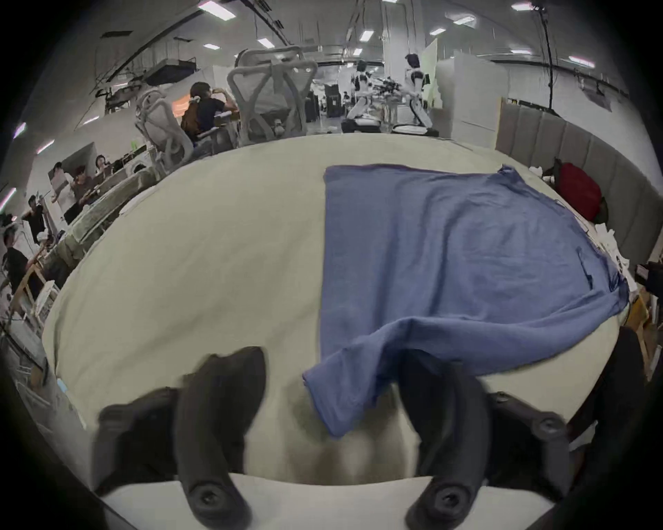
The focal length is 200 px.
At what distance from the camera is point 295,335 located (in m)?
0.142

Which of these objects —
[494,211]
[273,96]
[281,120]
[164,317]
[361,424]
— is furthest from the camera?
[281,120]

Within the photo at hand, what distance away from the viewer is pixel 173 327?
14.5 cm

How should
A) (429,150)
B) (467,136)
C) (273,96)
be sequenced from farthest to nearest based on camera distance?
(467,136) → (273,96) → (429,150)

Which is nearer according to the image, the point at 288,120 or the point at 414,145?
the point at 414,145

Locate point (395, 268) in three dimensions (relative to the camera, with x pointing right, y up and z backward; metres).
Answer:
(0.062, -0.003, -0.184)

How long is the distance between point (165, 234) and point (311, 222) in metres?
0.290

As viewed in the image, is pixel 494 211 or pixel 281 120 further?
pixel 281 120

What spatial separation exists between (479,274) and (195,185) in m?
0.700

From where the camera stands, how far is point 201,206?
0.343m

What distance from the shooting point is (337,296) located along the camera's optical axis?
0.165 m

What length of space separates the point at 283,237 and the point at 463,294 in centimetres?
20.5

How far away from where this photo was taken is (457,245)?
0.202 m

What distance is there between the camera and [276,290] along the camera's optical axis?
0.572 feet

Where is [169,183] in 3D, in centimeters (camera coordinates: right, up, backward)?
(-71.5, 35.9, -61.7)

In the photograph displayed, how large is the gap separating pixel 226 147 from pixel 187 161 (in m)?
0.334

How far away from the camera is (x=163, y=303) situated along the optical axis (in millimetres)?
168

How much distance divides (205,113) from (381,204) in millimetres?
1681

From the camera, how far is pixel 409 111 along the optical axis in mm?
2367

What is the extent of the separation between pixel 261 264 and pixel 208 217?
193mm

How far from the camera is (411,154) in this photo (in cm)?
50.4

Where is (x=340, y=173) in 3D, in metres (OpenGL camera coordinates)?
(0.016, 0.189, -0.373)

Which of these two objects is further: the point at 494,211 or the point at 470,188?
the point at 470,188
